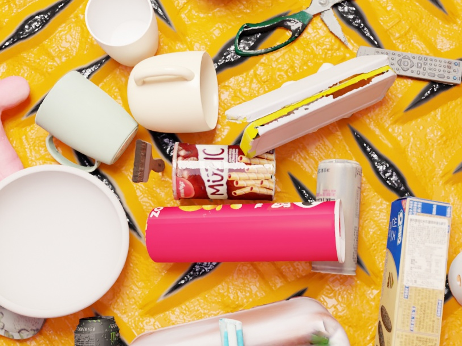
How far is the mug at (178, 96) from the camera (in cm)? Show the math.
Edge pixels: (126, 91), (218, 91)
Physical size across the view ≈ 11.0 cm
Size in the image = 218 - 126 = 92 px
Focal length ≈ 520 px
Distance = focal length * physical size / size in the image = 520 * 11.0 / 92 = 62.2 cm
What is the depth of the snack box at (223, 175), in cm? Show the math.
Edge pixels: (172, 171), (275, 171)
Physical size across the view ≈ 12.5 cm
Size in the image = 275 - 172 = 103 px
Distance = focal length * physical size / size in the image = 520 * 12.5 / 103 = 63.1 cm
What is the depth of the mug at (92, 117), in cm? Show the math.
Edge pixels: (48, 92), (124, 149)
Physical size across the view ≈ 12.0 cm
Size in the image = sqrt((124 - 48)^2 + (149 - 92)^2) = 95 px
Distance = focal length * physical size / size in the image = 520 * 12.0 / 95 = 65.7 cm
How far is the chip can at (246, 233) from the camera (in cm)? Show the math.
Edge pixels: (145, 230), (344, 230)
Physical size across the view ≈ 22.8 cm
Size in the image = 344 - 145 = 199 px
Distance = focal length * physical size / size in the image = 520 * 22.8 / 199 = 59.6 cm
